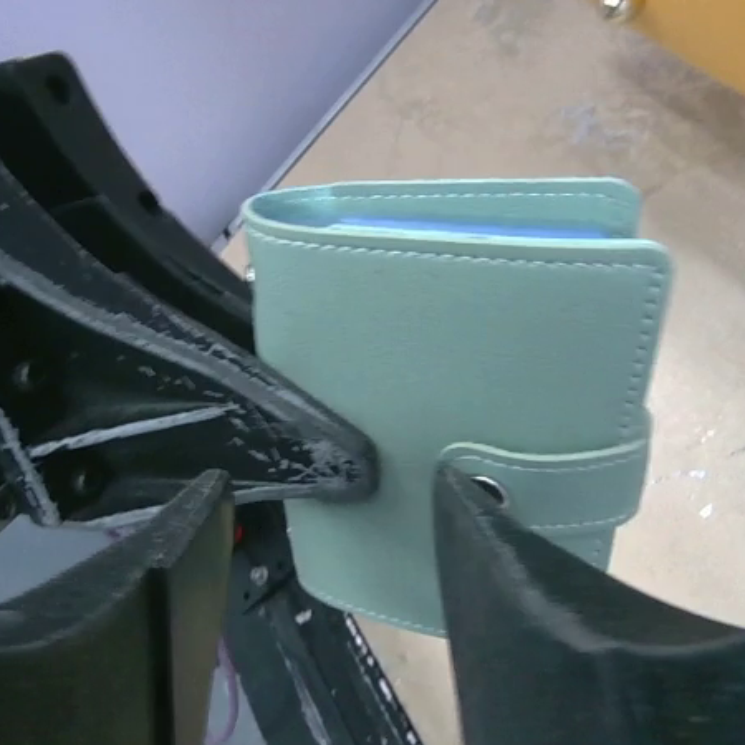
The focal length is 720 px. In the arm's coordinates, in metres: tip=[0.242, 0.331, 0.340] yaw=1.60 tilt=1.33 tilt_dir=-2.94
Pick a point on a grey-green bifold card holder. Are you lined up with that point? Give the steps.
Grey-green bifold card holder: at (461, 297)
Spot straight below the gripper: (346, 487)
Gap right in the image: about 0.037 m
Gap up in the image: about 0.027 m
Image right, in the arm's axes = (cos(yaw), sin(yaw)) = (cos(1.60), sin(1.60)) = (-0.029, 1.000)
Image up, in the arm's axes = (-sin(yaw), cos(yaw)) = (-1.000, -0.029)
Move = gap right * image right + gap up * image up = 0.037 * (-0.029, 1.000) + 0.027 * (-1.000, -0.029) = (-0.028, 0.036) m
New position = tip + move = (0.242, 0.331) + (-0.028, 0.036) = (0.214, 0.367) m
Length of the move = sqrt((-0.028)^2 + 0.036^2) = 0.046 m
Lined up (within 0.02 m)? 0.046 >= 0.02, so no
